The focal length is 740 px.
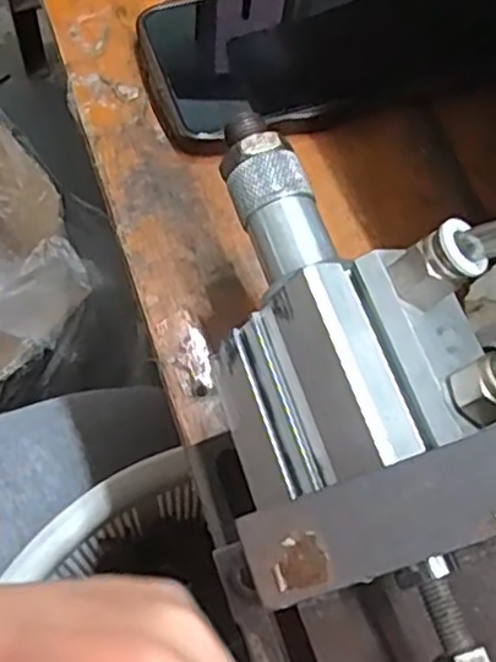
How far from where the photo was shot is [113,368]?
0.630 metres

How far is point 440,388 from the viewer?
6.93 inches

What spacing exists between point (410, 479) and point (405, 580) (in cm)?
4.0

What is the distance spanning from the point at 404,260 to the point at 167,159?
0.500 ft

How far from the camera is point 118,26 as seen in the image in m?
0.330

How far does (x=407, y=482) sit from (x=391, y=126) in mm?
205

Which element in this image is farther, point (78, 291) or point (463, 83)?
point (78, 291)

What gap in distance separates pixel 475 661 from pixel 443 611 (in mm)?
12

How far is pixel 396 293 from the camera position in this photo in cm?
18.5

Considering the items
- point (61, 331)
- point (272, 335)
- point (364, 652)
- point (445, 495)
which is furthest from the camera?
point (61, 331)

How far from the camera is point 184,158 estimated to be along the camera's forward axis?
305 millimetres

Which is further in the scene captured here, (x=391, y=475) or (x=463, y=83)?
(x=463, y=83)

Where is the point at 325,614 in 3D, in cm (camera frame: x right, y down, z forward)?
(2.1, 8.0, 22.0)

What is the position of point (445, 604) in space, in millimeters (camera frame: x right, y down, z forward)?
(46, 64, 185)

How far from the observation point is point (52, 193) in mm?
603

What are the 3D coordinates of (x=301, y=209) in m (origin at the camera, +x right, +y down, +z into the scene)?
(0.015, -0.036, 0.221)

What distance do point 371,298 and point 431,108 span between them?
6.78 inches

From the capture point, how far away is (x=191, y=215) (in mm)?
297

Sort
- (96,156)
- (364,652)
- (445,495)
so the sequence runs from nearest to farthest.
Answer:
1. (445,495)
2. (364,652)
3. (96,156)

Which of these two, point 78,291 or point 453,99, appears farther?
point 78,291

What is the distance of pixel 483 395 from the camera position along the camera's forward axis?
0.557ft

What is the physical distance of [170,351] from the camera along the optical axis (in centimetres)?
27.3

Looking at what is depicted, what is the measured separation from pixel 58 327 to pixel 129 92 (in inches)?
11.12
